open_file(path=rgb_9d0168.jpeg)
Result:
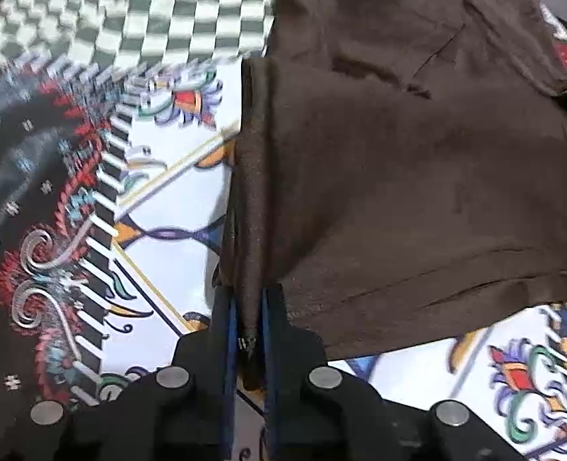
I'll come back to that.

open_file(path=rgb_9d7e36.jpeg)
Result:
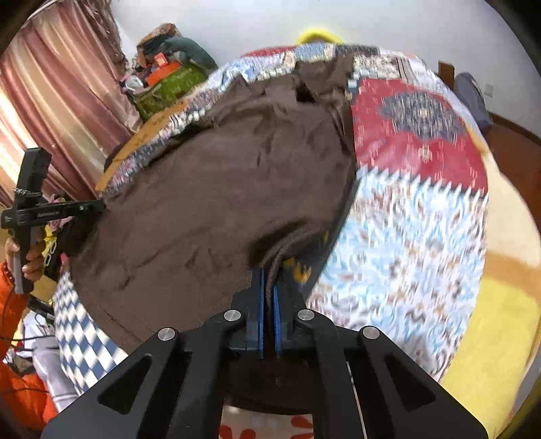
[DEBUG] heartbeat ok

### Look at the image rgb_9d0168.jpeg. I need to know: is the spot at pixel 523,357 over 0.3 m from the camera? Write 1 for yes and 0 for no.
0

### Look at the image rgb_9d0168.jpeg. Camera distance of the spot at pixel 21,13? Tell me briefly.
Approximately 0.250 m.

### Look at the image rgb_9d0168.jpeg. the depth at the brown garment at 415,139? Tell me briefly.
Somewhere near 0.180 m.

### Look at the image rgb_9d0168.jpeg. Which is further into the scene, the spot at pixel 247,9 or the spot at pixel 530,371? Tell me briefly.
The farther one is the spot at pixel 247,9.

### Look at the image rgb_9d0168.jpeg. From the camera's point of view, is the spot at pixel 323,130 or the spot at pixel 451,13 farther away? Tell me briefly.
The spot at pixel 451,13, I'd say.

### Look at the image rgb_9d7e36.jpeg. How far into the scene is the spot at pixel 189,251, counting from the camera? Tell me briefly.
Depth: 0.161 m.

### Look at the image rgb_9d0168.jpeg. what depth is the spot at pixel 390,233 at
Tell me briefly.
It's 0.155 m away.

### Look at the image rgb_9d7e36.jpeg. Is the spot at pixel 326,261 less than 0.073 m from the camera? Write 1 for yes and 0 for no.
0

